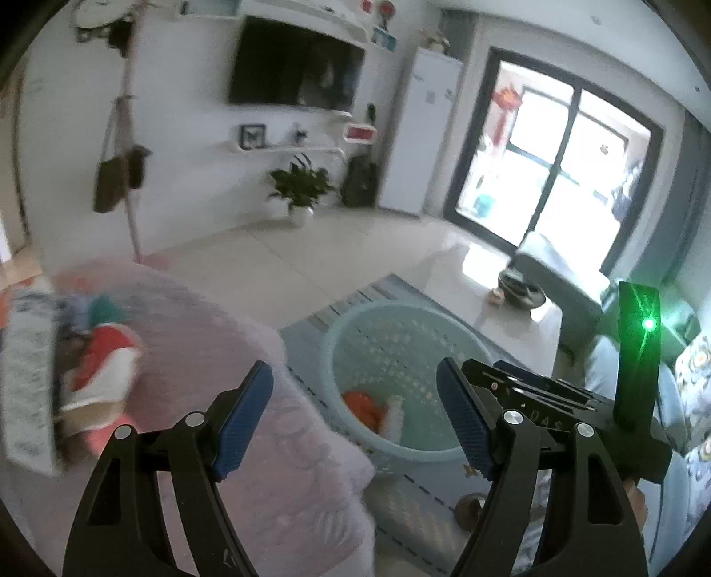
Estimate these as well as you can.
How far away does the spot at pixel (137, 309) sit from the point where this was shot in cm? Approximately 19.8 centimetres.
which one closer to camera, the spot at pixel (530, 483) or the spot at pixel (214, 96)? The spot at pixel (530, 483).
Say the depth of the spot at pixel (425, 132). Give it in cm. Approximately 205.5 centimetres.
Estimate the distance between the camera and the spot at pixel (171, 285). Give it in cm. Approximately 23.3 centimetres.
I'd like to know the distance between the spot at pixel (521, 128) and the spot at pixel (171, 285). Give it in cm. Approximately 362.2 centimetres.
